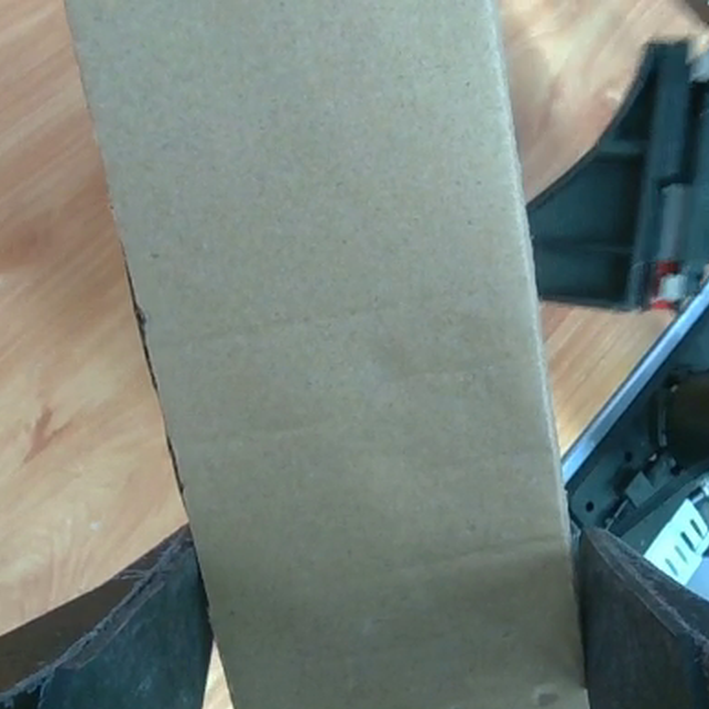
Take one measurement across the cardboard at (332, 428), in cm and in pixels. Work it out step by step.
Physical span ≈ 5.7 cm
Edges: (175, 454), (546, 395)
Span in pixels = √((546 − 175)² + (454 − 395)²) = 376 px
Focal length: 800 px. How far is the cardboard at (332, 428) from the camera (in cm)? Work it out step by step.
Depth = focal length × physical span ÷ span in pixels = 800 × 5.7 ÷ 376 = 12.1 cm
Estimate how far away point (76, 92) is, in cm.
31.9
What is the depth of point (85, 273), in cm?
32.6
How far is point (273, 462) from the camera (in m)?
0.119
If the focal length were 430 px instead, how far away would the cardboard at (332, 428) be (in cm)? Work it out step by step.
Depth = focal length × physical span ÷ span in pixels = 430 × 5.7 ÷ 376 = 6.5 cm
